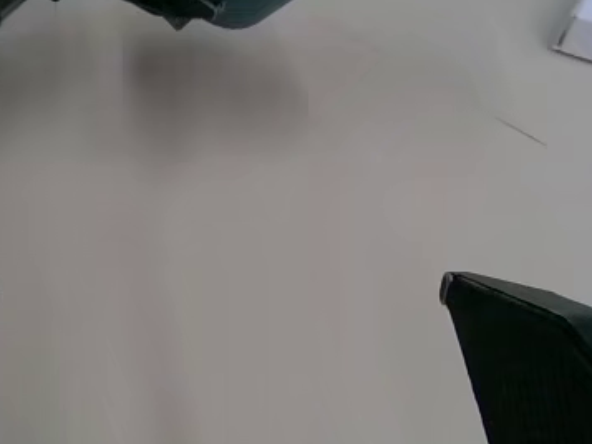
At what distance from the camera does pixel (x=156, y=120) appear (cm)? 34.2 cm
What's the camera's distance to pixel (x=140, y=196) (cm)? 31.0 cm
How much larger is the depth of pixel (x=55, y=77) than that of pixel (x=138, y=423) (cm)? 10.7 cm
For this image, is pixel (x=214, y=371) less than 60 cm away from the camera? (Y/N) Y
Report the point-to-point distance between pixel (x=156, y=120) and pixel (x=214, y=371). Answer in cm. 14.7 cm
